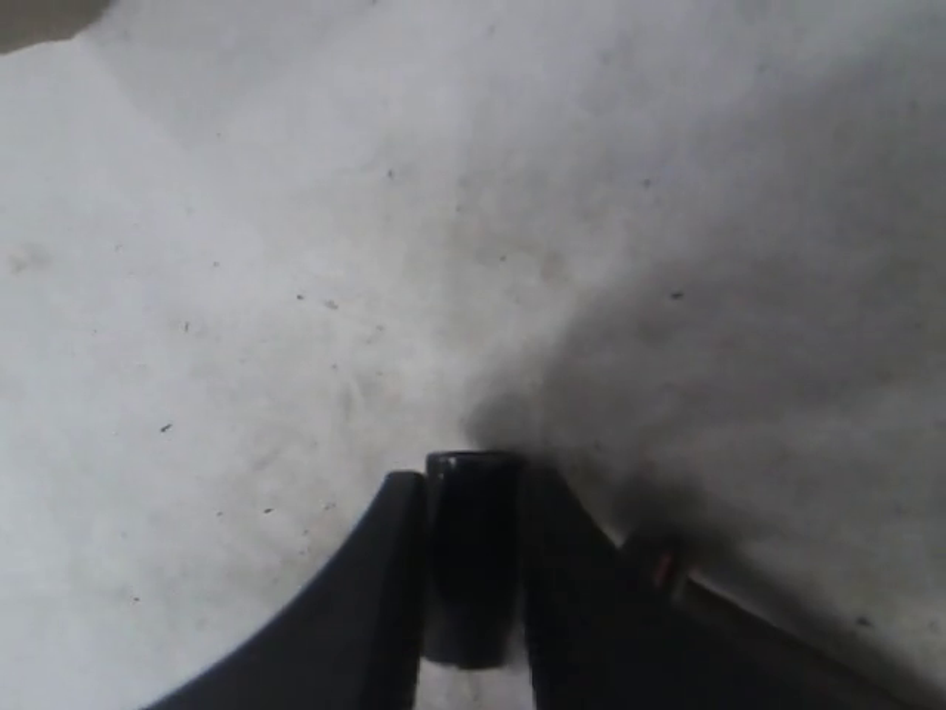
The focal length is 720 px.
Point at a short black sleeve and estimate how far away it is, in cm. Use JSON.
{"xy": [473, 568], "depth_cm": 11.1}
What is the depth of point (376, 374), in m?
0.144
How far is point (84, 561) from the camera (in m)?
0.258
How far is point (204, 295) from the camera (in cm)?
16.1
